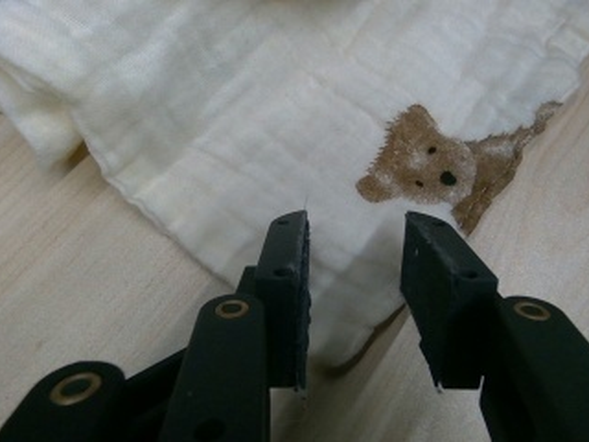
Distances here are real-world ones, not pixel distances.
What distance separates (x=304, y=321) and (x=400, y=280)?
40 millimetres

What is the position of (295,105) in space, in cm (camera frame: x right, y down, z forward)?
(0.1, -3.8, 13.2)

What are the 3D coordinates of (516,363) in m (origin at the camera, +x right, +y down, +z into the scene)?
(0.032, 0.020, 0.055)

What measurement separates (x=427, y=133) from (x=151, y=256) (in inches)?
3.66

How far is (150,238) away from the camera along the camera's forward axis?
0.388ft

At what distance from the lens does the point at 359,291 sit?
11.3 cm

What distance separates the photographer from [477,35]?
0.461 feet

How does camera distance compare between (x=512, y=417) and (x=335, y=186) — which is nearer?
(x=512, y=417)

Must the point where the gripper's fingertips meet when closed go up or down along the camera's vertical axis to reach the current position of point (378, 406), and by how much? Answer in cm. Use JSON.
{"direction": "down", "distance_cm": 4.1}

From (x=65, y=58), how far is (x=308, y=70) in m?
0.071

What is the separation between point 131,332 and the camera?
0.362ft

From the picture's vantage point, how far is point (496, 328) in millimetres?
64

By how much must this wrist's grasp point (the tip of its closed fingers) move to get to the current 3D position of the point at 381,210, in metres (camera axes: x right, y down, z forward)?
(0.009, -0.011, 0.008)

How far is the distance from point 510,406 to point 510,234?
0.072 m

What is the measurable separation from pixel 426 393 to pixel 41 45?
5.08 inches

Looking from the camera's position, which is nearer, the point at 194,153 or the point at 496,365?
the point at 496,365

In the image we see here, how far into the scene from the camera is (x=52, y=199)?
0.401 feet

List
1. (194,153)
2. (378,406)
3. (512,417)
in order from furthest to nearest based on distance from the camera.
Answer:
(194,153) > (378,406) > (512,417)

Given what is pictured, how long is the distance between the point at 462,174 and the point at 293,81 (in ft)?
0.207

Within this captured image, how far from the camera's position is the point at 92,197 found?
0.122m

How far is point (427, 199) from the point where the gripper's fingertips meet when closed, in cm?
2.9

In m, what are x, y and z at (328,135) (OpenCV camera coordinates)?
(0.011, -0.028, 0.128)

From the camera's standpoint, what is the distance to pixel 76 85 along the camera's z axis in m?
0.102

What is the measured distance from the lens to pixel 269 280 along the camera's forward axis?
71 millimetres

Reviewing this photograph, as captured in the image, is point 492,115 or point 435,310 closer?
point 435,310

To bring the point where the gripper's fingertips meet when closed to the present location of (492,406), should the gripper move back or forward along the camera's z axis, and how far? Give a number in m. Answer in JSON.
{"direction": "back", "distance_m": 0.048}

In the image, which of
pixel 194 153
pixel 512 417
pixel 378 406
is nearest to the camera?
pixel 512 417
